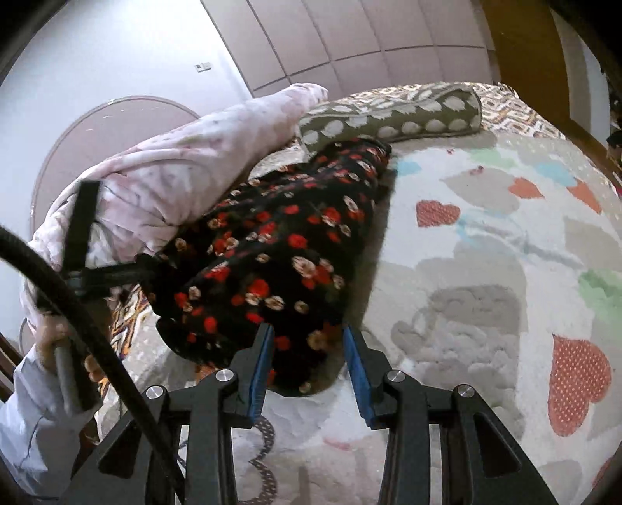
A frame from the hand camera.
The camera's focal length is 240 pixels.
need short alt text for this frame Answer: A gripper's view of a bed with a dark floral cloth, a pale bundled blanket and a green leaf-patterned roll on it.
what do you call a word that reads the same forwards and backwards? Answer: It's called a palindrome.
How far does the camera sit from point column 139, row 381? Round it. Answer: approximately 10 inches
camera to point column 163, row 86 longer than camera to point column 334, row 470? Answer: yep
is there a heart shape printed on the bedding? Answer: Yes, there are heart shapes printed on it.
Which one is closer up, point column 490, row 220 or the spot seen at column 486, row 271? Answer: the spot seen at column 486, row 271
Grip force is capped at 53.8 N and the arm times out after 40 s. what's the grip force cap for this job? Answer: 53.8 N
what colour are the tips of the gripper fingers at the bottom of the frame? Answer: The fingertips are blue.
